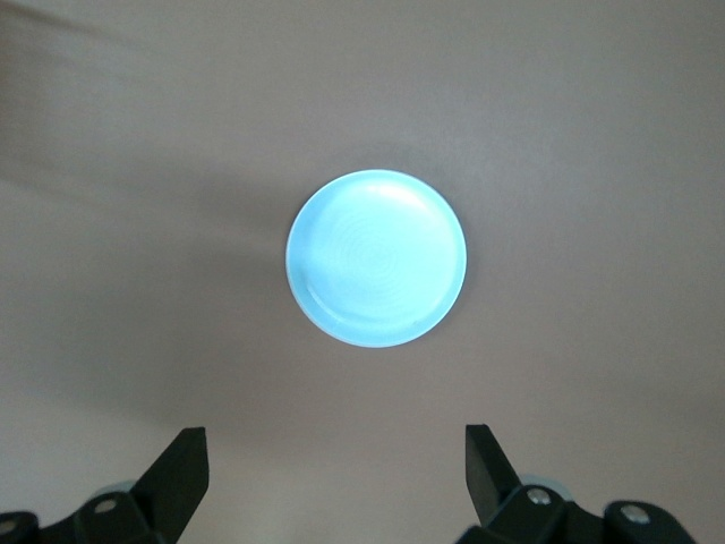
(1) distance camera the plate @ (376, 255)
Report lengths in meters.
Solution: The depth is 0.465 m.
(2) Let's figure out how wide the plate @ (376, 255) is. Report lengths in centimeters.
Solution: Something like 18.7 cm.
